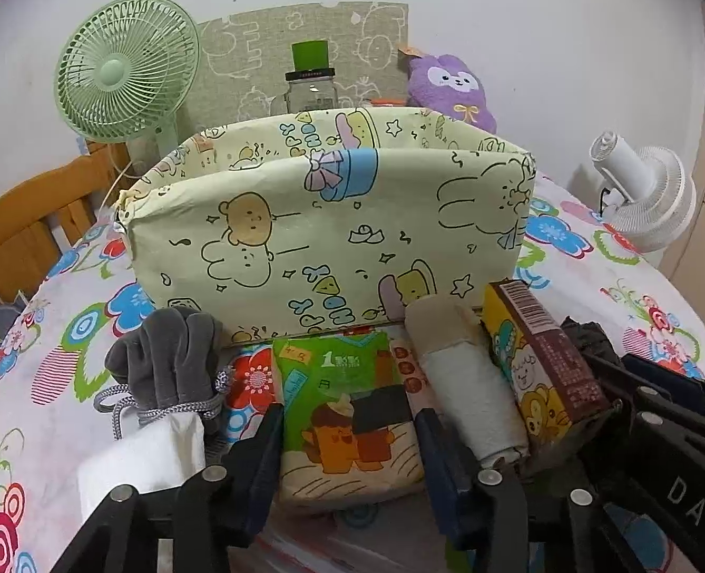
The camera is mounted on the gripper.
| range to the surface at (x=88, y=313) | 21.0 cm |
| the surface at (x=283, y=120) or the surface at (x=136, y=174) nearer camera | The surface at (x=283, y=120) |
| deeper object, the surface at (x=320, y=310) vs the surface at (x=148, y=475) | The surface at (x=320, y=310) |
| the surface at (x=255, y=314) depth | 15.2 cm |
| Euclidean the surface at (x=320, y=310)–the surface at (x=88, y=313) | 21.6 cm |
